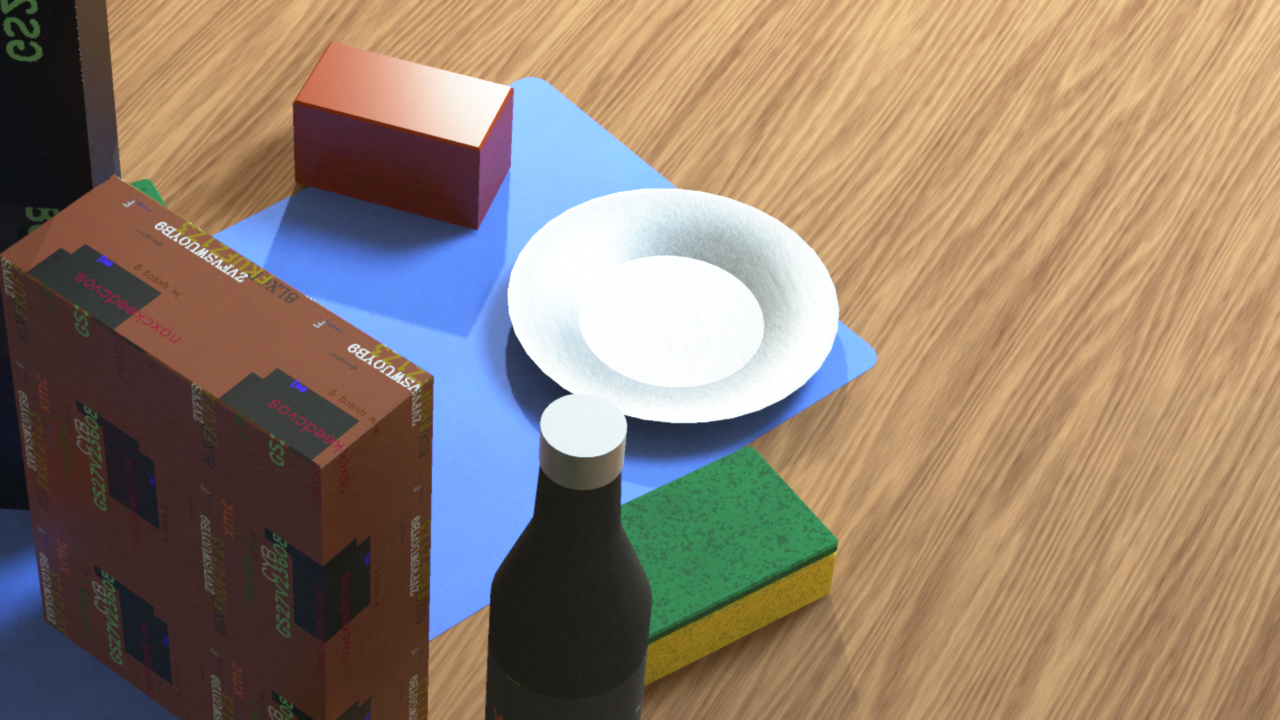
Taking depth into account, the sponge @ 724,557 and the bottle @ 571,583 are 0.20 metres apart.
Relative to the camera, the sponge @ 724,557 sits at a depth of 1.24 metres.
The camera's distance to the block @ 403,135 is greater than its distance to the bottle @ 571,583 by 0.34 metres.
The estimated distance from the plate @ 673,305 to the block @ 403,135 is 0.15 metres.
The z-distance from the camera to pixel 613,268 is 1.40 metres.
